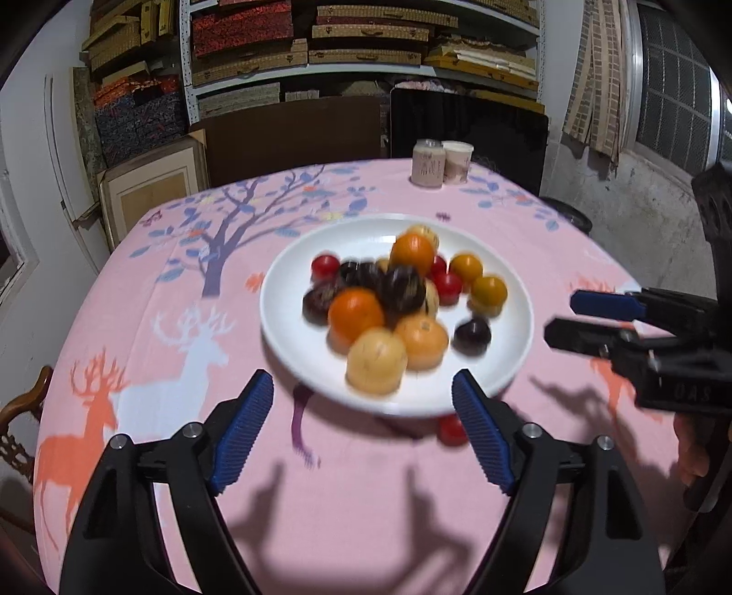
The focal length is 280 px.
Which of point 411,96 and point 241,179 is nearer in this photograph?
point 411,96

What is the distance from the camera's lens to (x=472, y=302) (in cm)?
26.1

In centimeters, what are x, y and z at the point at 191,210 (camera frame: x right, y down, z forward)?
(-34.0, -18.1, 46.7)

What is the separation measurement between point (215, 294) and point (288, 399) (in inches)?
6.50

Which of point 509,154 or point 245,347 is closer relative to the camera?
point 245,347

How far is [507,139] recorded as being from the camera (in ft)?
3.928

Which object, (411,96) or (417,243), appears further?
(411,96)

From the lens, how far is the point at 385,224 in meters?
0.345

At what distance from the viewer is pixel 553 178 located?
1.351 metres

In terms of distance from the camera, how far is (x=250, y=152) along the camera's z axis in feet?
3.577

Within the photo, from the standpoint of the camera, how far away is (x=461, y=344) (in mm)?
224

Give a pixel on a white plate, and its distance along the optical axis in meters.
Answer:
[283,329], 0.229 meters

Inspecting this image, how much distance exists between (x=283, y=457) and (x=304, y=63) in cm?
138.9

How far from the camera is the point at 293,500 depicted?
0.493 feet

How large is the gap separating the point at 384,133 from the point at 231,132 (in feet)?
2.401

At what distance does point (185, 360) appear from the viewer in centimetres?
22.7

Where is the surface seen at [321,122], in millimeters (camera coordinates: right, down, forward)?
(-184, -819, 1096)

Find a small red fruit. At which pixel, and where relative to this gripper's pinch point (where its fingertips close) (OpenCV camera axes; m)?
(450, 430), offset (0.061, 0.053, 0.041)

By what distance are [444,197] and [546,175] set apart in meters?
1.513
